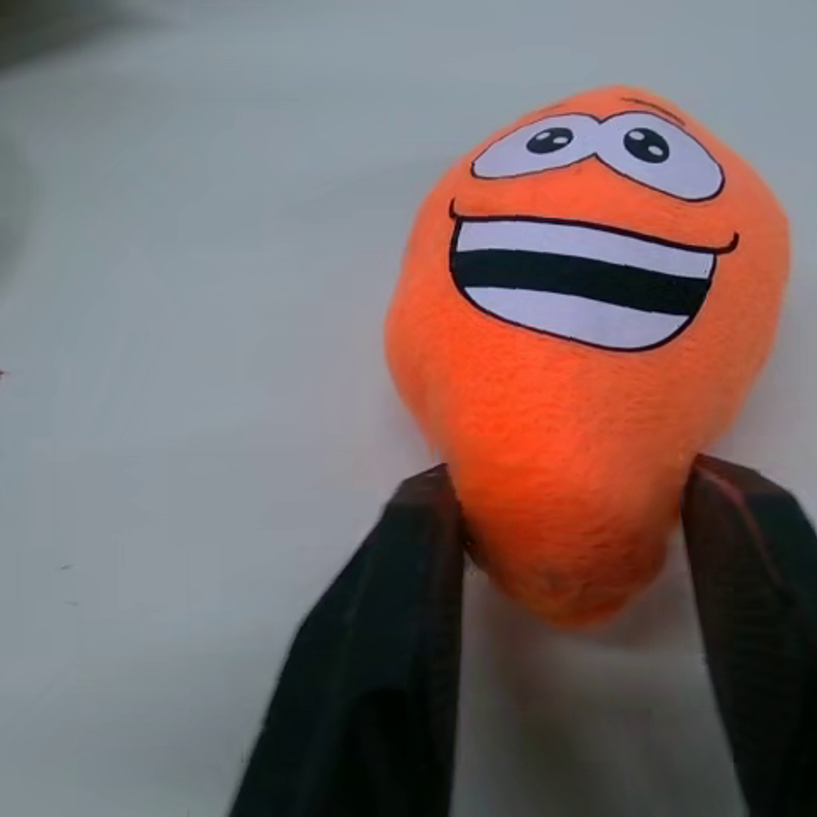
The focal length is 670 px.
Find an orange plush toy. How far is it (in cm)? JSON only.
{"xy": [581, 319], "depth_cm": 8.8}
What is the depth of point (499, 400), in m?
0.085
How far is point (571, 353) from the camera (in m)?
0.086
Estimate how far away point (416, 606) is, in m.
0.065
